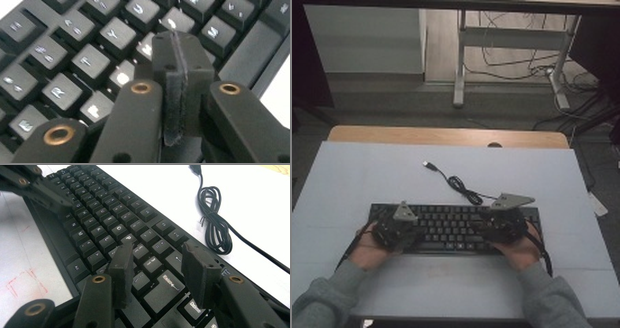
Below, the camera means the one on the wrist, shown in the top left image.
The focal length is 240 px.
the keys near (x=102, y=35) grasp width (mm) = 17
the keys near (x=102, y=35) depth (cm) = 12
